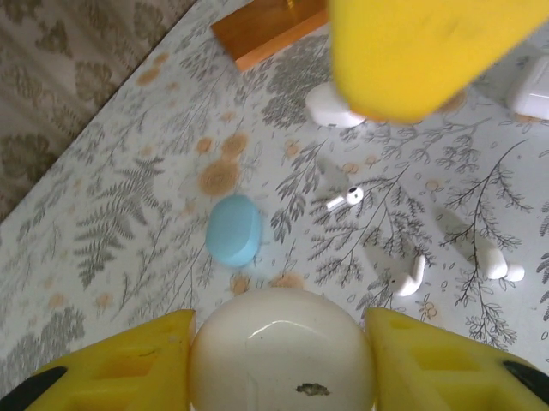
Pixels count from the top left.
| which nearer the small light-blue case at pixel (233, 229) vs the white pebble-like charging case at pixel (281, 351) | The white pebble-like charging case |
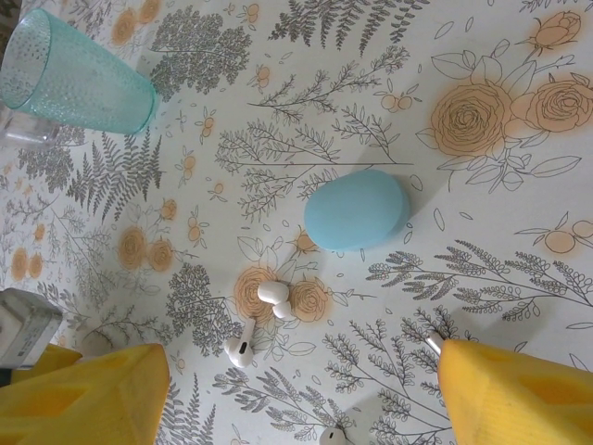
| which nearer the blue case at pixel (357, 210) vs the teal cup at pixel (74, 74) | The blue case |
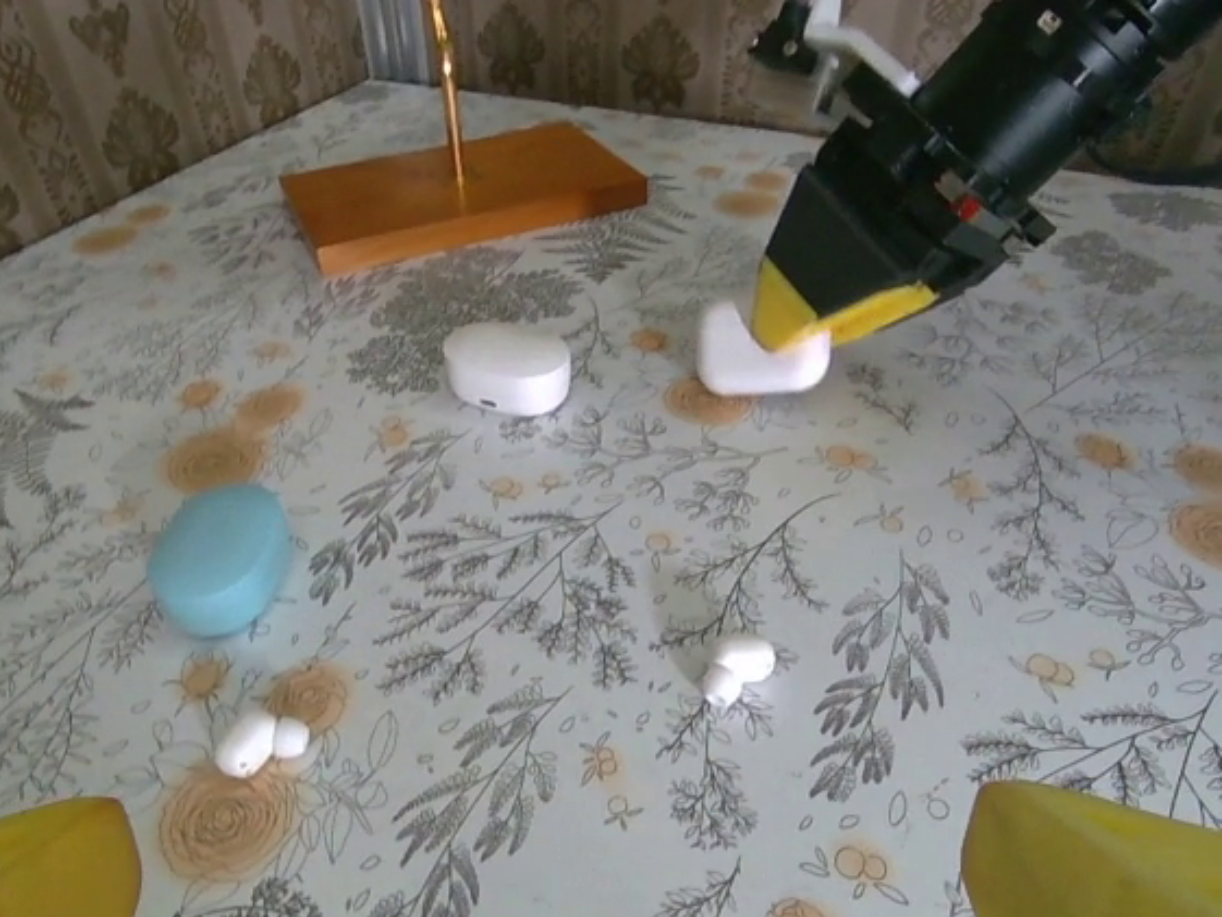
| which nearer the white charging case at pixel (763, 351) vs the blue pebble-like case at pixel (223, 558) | The blue pebble-like case |
